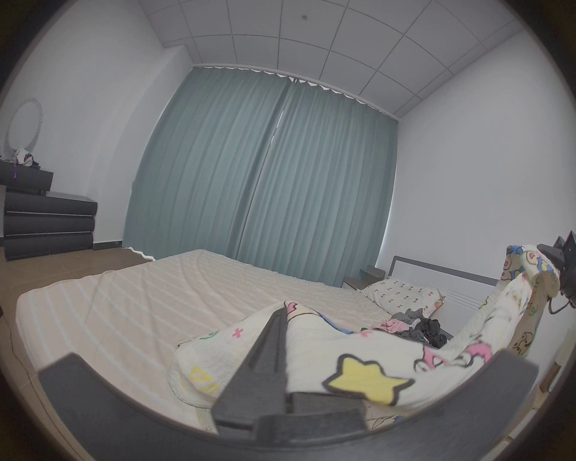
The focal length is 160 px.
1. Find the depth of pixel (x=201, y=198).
5 feet
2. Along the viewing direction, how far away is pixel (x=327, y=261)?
6 feet
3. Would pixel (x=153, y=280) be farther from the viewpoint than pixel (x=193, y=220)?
no
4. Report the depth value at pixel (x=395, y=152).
6 feet
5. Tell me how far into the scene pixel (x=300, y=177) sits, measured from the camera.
6 feet
